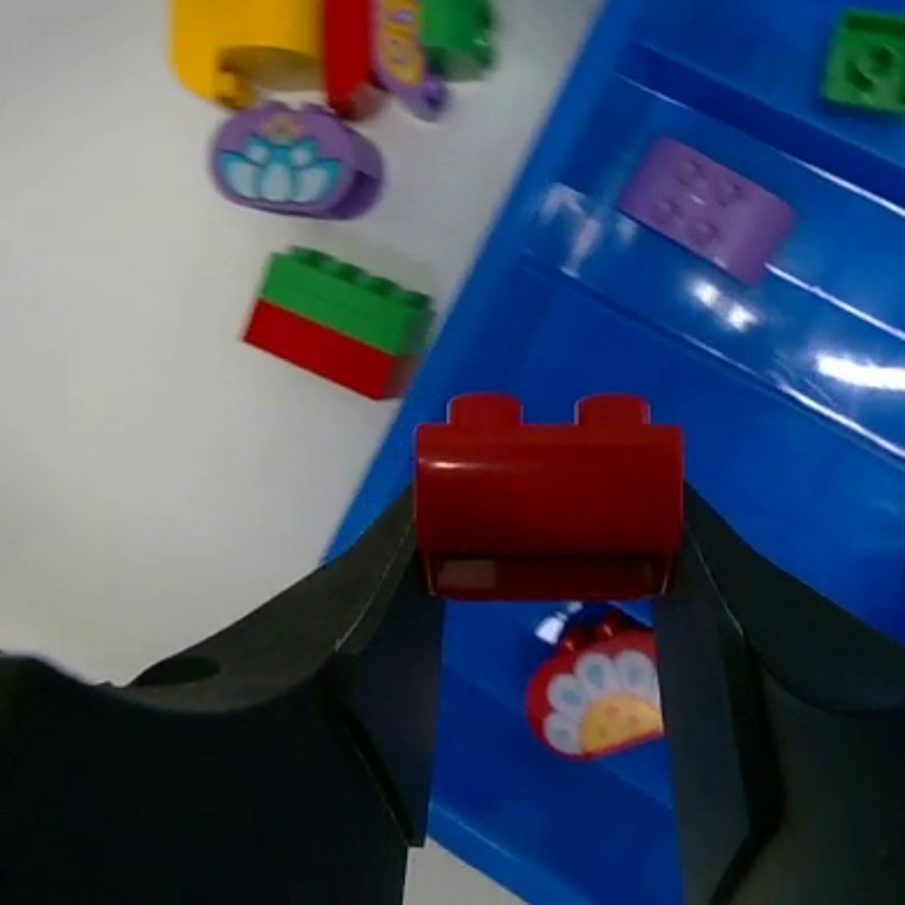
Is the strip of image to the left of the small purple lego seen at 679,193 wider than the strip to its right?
yes
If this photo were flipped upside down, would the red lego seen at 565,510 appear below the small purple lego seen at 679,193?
no
